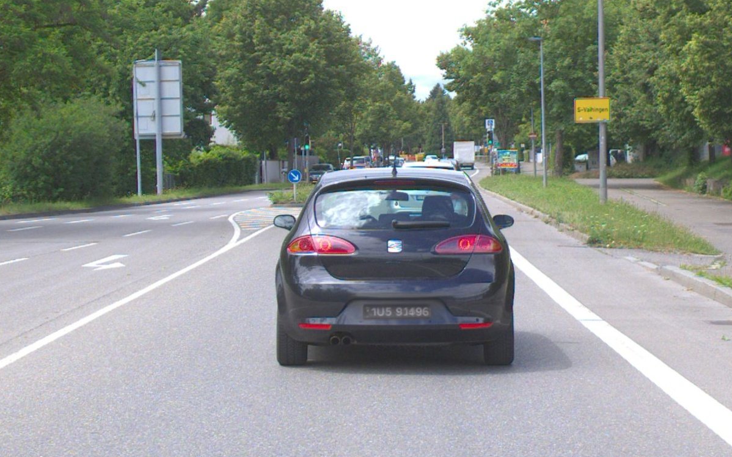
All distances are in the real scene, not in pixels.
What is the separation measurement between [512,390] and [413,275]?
3.32 ft

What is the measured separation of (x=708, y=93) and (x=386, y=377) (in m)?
51.3

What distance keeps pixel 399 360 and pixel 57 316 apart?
726cm

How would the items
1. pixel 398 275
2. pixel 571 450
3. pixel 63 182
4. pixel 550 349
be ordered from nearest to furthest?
pixel 571 450, pixel 398 275, pixel 550 349, pixel 63 182

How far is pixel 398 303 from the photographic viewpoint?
14.1m

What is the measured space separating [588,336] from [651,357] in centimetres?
217

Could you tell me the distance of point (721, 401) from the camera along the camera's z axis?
1338 centimetres

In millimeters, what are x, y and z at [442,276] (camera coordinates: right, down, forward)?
(519, 320, 14222)

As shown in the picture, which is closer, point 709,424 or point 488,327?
point 709,424

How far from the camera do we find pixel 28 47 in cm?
6682

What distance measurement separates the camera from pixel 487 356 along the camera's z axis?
567 inches

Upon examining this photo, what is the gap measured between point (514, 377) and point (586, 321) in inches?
237

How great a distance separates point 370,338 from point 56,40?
48.8m

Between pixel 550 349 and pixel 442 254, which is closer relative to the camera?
pixel 442 254

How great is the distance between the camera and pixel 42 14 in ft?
200

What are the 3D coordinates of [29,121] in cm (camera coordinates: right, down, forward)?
(-1115, -353, 6929)

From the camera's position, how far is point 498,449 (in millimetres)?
11320

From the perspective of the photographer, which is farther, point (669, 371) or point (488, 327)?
point (669, 371)

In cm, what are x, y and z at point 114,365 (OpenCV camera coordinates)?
(-189, 103, 1574)

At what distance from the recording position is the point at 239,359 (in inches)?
646

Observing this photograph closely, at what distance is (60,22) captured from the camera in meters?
63.9

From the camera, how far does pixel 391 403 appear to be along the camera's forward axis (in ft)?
43.8

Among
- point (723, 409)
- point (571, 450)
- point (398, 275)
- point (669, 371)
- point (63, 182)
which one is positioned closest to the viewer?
point (571, 450)
